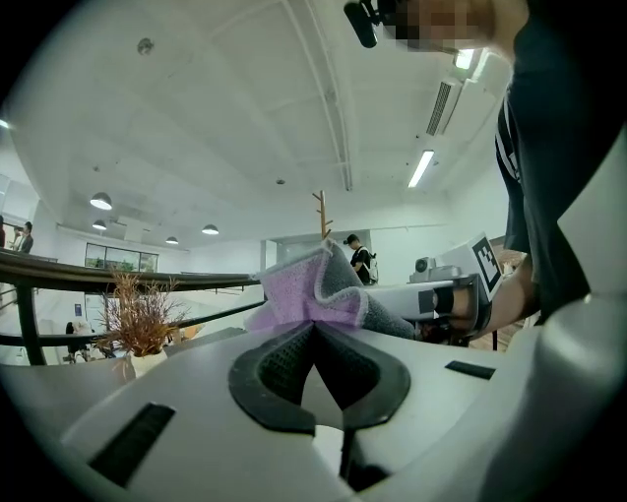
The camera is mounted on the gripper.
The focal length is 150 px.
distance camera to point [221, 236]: 5.12 metres
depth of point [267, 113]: 1.95 metres
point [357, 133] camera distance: 2.27 metres
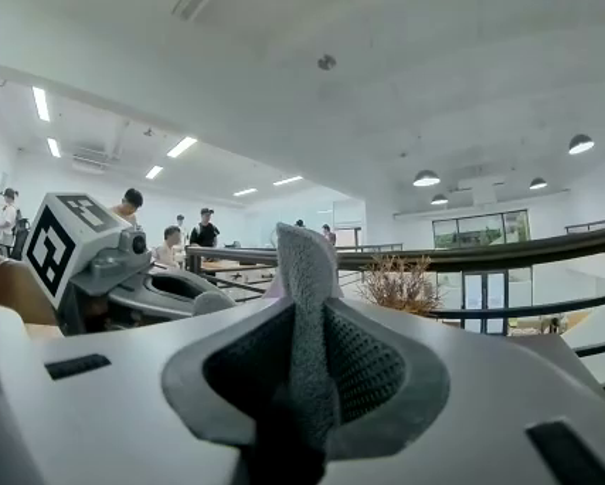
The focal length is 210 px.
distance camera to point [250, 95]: 2.31 metres
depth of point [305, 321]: 0.11 metres
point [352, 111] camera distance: 3.46 metres
